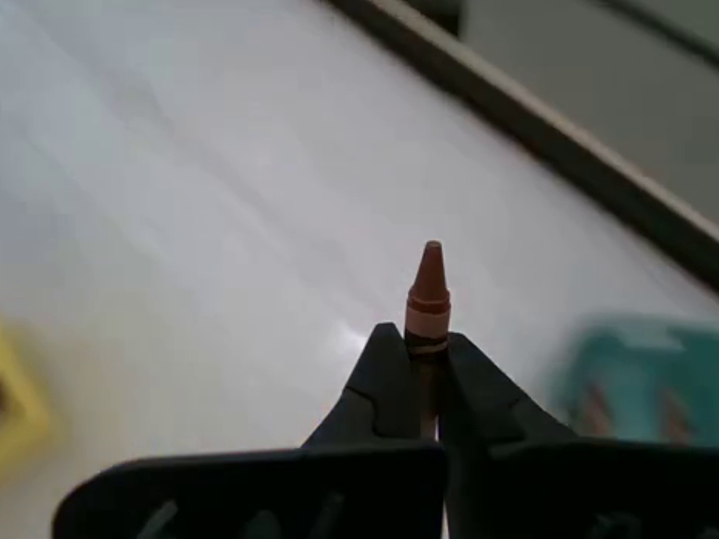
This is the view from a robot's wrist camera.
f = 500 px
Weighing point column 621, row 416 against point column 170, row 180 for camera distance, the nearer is point column 621, row 416.
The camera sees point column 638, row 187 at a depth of 0.346 m.
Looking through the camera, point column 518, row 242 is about 0.340 m away.
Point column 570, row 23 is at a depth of 0.433 m.
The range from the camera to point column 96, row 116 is 0.403 m.
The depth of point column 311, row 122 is 0.392 m.
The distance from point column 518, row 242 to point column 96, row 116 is 0.340 m.
